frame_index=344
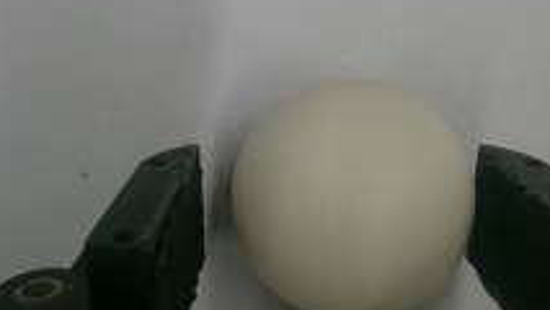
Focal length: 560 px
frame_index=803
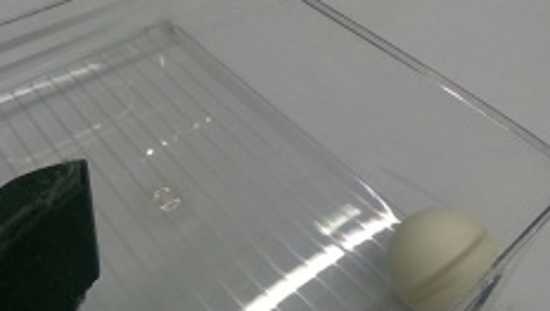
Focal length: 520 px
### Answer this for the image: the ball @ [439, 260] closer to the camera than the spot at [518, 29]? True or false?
True

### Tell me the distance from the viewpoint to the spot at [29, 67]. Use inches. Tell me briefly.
About 12.4 inches from the camera.

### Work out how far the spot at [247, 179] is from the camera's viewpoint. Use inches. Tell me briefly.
9.9 inches.

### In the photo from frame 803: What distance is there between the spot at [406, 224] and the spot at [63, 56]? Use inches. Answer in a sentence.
That's roughly 9.4 inches.

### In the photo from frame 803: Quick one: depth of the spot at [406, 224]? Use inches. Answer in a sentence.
It's 7.4 inches away.

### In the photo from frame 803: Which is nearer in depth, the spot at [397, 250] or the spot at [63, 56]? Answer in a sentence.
The spot at [397, 250] is in front.

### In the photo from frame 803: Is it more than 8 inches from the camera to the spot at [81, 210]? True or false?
False

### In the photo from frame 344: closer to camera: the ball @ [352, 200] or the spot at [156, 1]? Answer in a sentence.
I'd say the ball @ [352, 200].

